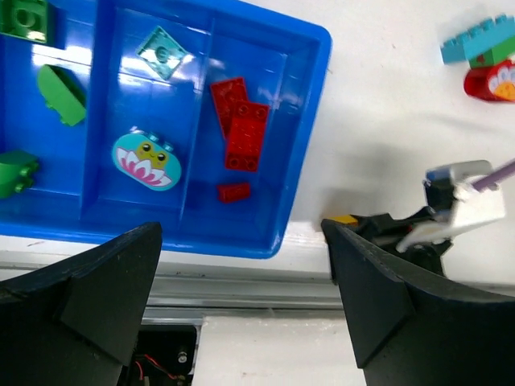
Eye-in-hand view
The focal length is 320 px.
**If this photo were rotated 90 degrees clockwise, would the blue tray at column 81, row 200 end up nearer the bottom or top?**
top

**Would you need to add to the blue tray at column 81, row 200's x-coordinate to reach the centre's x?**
yes

